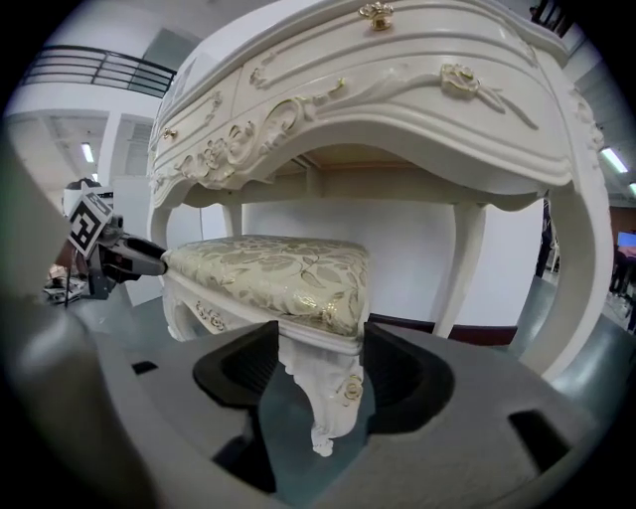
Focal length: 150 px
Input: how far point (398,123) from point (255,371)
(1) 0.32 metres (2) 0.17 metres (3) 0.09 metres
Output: (2) 0.17 metres
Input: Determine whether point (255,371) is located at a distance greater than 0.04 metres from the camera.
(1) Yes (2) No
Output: (1) Yes
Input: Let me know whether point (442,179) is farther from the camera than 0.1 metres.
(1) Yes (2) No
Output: (1) Yes
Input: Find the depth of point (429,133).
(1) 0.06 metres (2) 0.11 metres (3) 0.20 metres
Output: (1) 0.06 metres
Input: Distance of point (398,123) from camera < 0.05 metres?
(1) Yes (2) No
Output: (2) No
